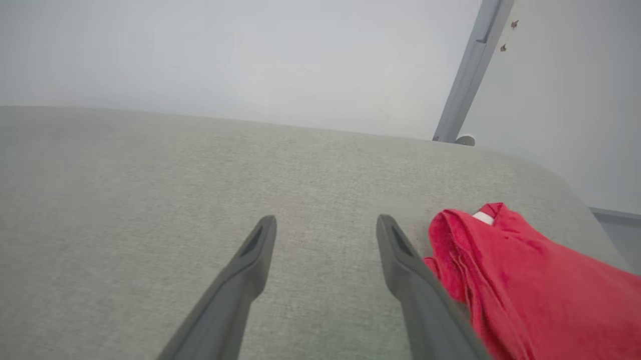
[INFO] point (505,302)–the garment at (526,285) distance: 0.04 metres
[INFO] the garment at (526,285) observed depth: 0.16 metres
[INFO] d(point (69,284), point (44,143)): 0.26 metres
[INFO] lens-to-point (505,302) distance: 0.14 metres
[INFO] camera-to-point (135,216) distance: 0.23 metres
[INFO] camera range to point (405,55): 0.46 metres
